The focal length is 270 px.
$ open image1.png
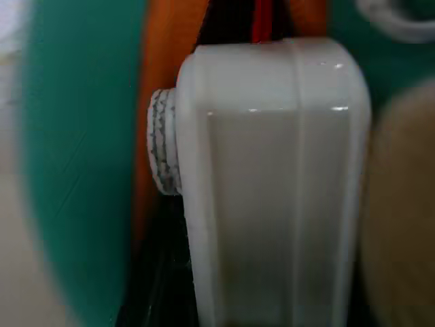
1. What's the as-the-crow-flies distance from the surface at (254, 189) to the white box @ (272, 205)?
5 mm.
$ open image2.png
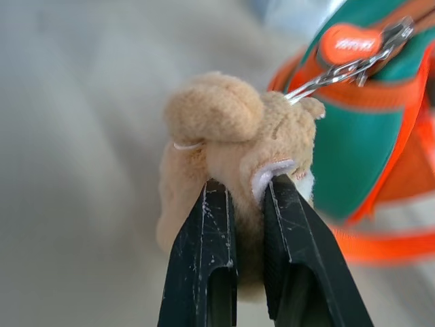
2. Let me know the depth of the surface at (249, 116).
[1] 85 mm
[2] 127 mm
[1]
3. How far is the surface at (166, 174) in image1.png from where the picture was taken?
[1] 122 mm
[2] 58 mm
[2]
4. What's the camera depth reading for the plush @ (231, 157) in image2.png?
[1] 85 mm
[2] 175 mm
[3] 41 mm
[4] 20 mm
[1]
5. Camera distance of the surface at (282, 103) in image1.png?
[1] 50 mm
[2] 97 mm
[1]
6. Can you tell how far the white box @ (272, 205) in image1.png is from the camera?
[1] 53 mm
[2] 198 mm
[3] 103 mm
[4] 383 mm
[1]
